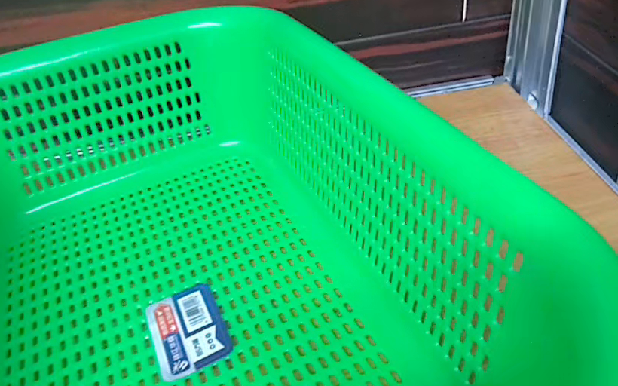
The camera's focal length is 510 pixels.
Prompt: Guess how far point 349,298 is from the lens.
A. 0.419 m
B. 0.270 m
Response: B.

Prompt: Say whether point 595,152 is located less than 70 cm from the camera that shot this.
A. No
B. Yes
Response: B.

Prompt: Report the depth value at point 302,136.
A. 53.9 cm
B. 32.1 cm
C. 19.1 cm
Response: B.

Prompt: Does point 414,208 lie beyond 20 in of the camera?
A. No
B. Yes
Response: A.

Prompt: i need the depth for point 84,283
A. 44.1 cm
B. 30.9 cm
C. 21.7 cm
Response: B.

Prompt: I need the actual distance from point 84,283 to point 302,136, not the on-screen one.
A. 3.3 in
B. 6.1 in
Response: B.

